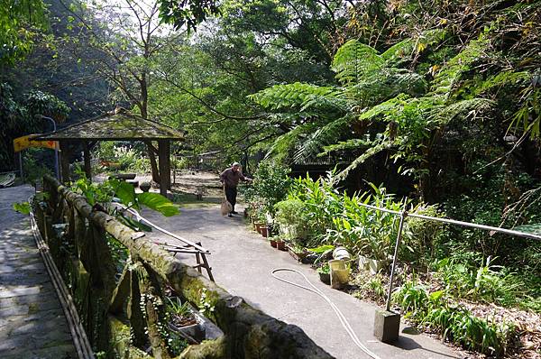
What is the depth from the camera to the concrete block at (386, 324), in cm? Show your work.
Opposite edges: (386, 310), (386, 343)
True size parallel to the image plane ≈ 30.8 cm
Size in the image = 343 - 310 = 33 px
Focal length ≈ 410 px
Distance from the camera = focal length × true size / size in the image = 410 × 30.8 / 33 = 382.7 cm
